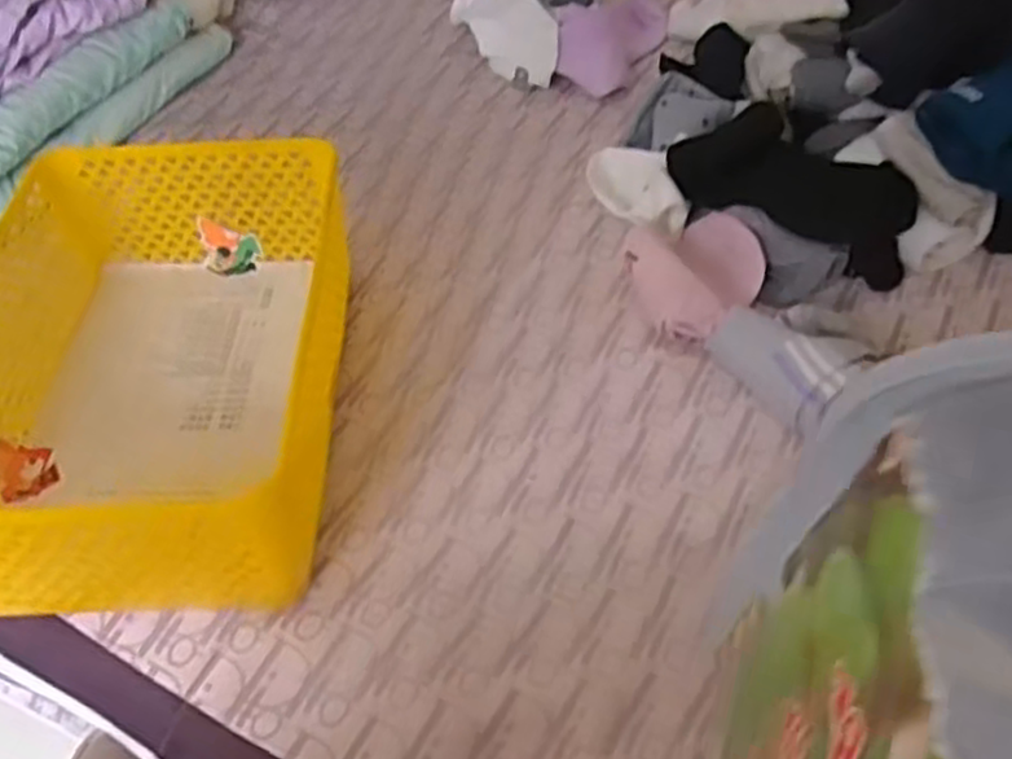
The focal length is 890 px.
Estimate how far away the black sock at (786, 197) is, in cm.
63.2
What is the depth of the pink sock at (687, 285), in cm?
61.0
